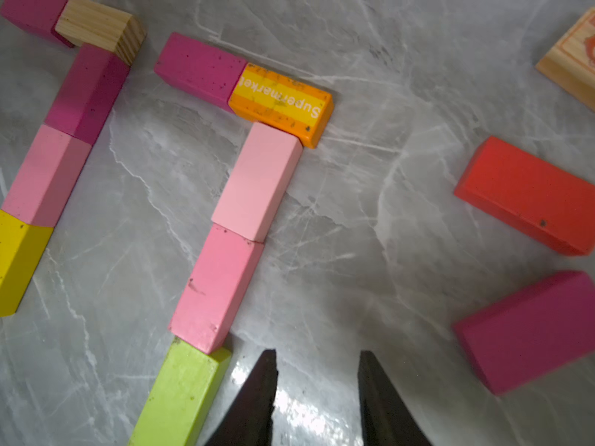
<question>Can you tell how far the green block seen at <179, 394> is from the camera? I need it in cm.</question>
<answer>~13.8 centimetres</answer>
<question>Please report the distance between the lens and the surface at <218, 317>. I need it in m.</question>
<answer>~0.138 metres</answer>
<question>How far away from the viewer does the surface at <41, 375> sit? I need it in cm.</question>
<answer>~17.6 centimetres</answer>
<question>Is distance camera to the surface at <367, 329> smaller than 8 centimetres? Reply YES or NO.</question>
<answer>NO</answer>
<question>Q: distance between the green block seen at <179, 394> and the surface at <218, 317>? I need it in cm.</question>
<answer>~4.2 centimetres</answer>
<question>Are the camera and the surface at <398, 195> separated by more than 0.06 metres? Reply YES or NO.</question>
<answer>YES</answer>
